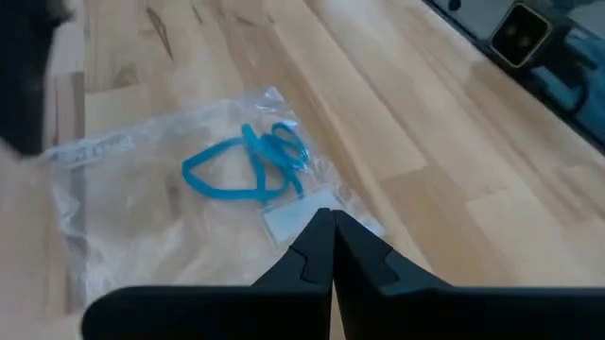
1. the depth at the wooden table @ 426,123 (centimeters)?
24.6 centimeters.
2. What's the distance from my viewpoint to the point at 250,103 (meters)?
0.244 meters.
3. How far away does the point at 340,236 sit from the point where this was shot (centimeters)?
8.4 centimeters.
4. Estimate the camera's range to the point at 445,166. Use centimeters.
22.1 centimeters.
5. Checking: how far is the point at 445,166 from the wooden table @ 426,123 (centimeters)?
4.3 centimeters.
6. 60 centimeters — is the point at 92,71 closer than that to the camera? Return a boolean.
True
